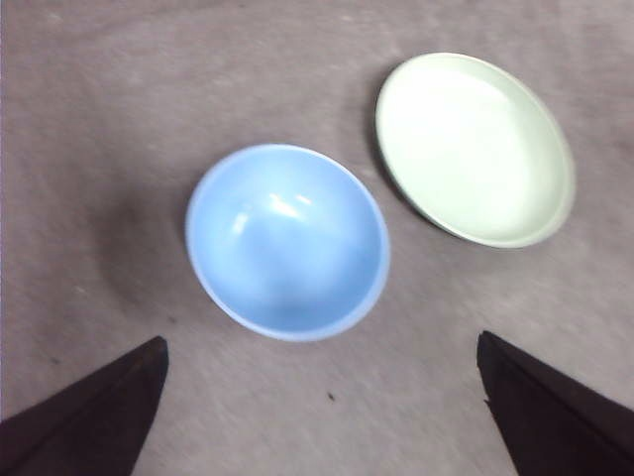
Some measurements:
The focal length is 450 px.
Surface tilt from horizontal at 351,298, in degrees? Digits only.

57

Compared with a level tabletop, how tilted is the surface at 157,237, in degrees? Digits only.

0

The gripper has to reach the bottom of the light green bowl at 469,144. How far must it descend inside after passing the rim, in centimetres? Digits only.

2.1

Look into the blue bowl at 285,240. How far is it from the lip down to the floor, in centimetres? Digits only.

4.6

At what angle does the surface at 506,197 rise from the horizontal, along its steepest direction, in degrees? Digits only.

3

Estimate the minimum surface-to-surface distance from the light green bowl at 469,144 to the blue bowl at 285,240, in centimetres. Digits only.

5.3

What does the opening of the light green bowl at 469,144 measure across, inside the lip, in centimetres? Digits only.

18.9

